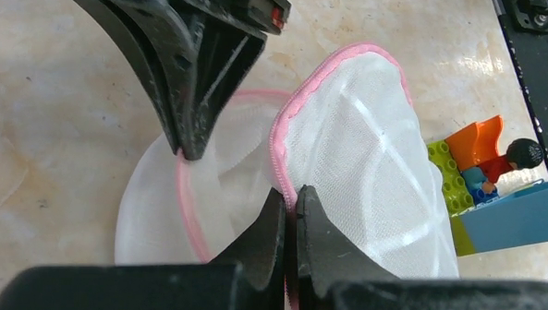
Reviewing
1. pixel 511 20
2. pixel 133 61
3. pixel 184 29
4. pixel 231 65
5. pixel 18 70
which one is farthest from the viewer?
pixel 511 20

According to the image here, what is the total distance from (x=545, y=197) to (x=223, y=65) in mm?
211

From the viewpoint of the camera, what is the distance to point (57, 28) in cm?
29.0

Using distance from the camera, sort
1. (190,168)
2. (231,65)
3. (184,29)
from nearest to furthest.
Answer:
(184,29) < (231,65) < (190,168)

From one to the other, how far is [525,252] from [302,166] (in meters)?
0.306

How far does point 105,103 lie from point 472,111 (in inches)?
13.02

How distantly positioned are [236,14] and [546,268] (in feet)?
1.153

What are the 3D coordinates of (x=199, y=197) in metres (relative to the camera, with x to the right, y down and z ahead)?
(-0.046, 0.026, 0.249)

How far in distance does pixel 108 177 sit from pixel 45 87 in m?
0.076

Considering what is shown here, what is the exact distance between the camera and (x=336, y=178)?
0.147 m

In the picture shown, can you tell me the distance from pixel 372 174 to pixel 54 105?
0.727ft

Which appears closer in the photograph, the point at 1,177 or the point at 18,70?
the point at 1,177

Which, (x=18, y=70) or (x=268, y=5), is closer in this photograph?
(x=268, y=5)

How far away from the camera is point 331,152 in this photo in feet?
0.486

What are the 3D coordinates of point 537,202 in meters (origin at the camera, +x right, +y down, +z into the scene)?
(0.168, 0.030, 0.245)

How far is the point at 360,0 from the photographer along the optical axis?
39.4cm

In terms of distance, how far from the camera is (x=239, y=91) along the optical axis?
1.025ft

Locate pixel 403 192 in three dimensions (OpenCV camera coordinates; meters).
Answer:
(0.052, 0.015, 0.157)

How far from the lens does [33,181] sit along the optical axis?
0.251 m

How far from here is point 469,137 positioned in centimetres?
32.0

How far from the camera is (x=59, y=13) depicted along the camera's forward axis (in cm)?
29.5

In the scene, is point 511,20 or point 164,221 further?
point 511,20

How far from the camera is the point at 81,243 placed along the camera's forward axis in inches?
9.71
